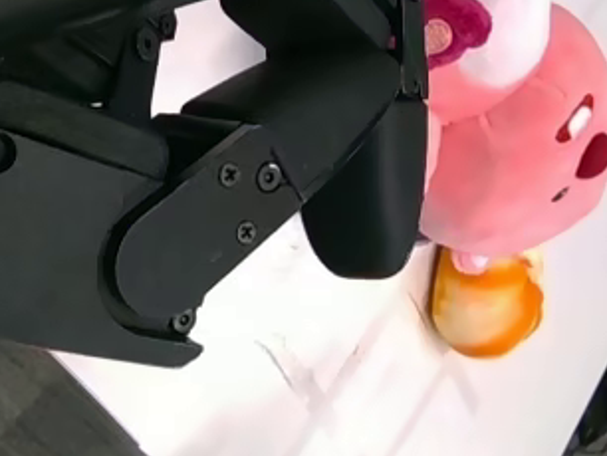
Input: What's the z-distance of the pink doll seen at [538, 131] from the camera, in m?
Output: ~0.315 metres.
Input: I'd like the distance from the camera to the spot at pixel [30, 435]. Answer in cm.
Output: ~112.3 centimetres.
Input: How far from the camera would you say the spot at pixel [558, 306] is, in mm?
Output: ~641 millimetres.
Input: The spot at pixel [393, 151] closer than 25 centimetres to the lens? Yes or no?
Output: Yes.
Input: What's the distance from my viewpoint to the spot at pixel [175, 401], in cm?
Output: ~35.2 centimetres.
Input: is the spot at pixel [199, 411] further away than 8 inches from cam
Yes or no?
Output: Yes.
